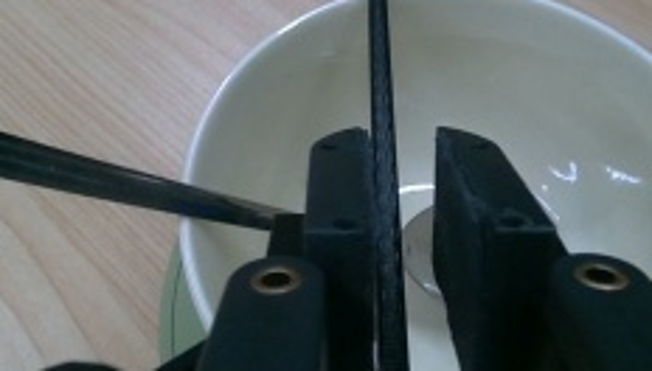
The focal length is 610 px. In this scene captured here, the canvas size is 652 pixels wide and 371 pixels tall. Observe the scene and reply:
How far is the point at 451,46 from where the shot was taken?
0.548 feet

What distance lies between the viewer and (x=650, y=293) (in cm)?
6.6

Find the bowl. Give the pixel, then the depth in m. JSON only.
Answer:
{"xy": [628, 119], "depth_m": 0.153}

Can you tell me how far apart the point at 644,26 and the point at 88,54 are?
22.8 cm

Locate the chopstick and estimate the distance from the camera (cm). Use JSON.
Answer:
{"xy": [372, 9], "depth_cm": 15.0}

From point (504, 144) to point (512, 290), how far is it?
11.1 cm

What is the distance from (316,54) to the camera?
15.5 centimetres

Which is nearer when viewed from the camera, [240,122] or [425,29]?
[240,122]

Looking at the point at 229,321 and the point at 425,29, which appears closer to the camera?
the point at 229,321

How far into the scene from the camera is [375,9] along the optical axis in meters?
0.15

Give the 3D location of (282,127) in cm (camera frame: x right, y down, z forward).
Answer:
(-1.1, -1.5, 15.6)

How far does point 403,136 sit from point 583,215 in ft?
0.18

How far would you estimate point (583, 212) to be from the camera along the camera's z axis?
17.1 centimetres

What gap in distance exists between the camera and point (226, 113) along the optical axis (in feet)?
0.46

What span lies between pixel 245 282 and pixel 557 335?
0.04 metres

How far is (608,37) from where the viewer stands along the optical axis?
14.9 centimetres

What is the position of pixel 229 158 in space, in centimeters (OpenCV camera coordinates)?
(-2.2, -0.6, 14.1)

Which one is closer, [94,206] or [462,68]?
[462,68]

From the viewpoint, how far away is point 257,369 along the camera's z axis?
0.06m
